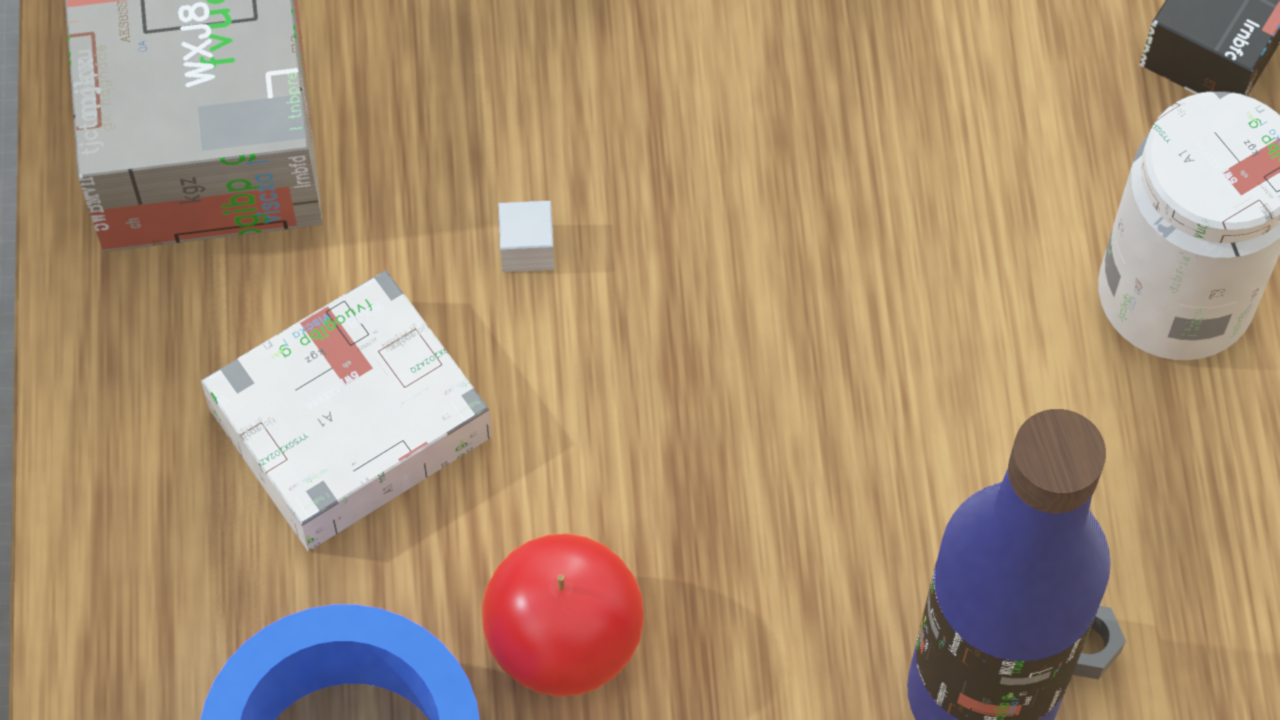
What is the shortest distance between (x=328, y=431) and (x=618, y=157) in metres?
0.185

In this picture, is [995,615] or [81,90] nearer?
[995,615]

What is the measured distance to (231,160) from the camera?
1212mm

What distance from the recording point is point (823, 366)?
1.243 m

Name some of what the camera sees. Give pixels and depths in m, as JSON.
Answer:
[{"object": "bottle", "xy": [1016, 582], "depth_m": 1.026}, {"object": "jar", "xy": [1196, 228], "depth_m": 1.147}]

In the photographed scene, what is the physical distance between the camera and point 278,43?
4.047 feet

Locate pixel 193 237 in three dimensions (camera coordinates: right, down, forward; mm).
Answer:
(-188, -52, 1264)

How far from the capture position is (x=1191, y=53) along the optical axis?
1.278m

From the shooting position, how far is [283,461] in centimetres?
119.1

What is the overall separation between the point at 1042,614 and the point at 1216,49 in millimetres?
335

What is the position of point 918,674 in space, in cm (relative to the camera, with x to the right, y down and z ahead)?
(10.6, 12.0, 114.6)

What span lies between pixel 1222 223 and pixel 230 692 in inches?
16.34

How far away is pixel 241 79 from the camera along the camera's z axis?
1.226m

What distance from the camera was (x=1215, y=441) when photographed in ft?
4.034

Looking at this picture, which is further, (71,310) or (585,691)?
(71,310)

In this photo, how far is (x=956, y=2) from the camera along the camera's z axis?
4.334 ft

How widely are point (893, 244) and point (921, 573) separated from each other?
0.149 m

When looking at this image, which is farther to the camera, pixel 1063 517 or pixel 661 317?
pixel 661 317
